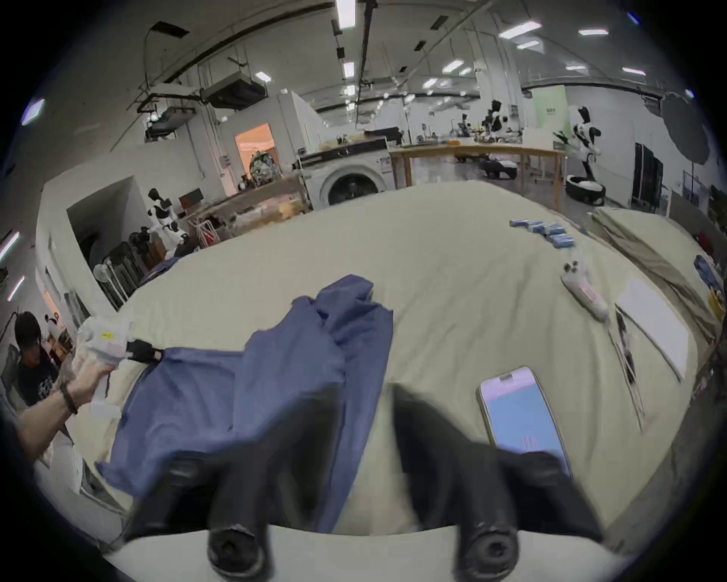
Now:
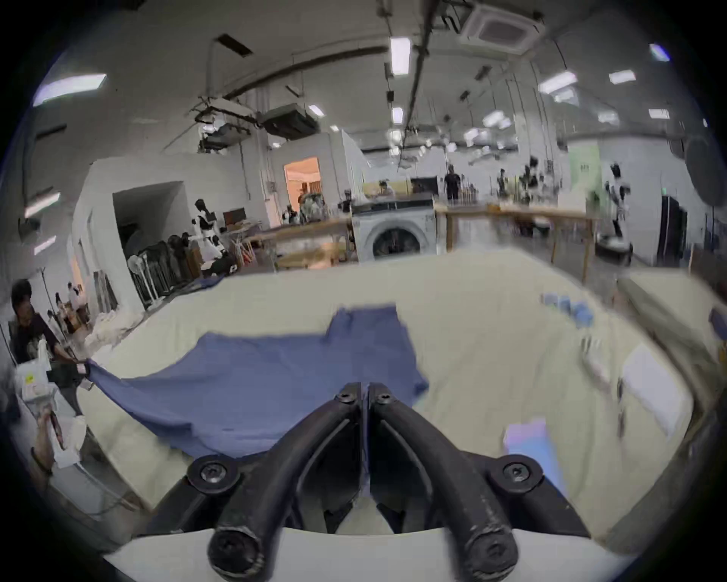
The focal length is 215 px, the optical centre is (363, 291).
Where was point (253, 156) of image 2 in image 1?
[202, 134]
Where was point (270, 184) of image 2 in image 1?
[223, 158]
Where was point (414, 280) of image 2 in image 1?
[366, 218]
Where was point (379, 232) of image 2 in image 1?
[332, 181]
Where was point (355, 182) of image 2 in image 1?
[311, 143]
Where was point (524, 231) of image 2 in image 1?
[491, 174]
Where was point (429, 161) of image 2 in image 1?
[387, 113]
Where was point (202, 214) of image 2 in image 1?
[157, 203]
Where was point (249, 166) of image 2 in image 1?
[199, 145]
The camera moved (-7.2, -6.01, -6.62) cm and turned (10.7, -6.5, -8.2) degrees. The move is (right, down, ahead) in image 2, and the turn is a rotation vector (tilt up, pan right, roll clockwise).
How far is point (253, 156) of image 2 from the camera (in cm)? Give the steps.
Match in image 1: (202, 134)
Lens distortion: too large to triangulate
Estimated depth ≈ 492.3 cm
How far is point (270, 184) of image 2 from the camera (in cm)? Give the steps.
Match in image 1: (223, 158)
Lens distortion: too large to triangulate
Estimated depth ≈ 563.9 cm
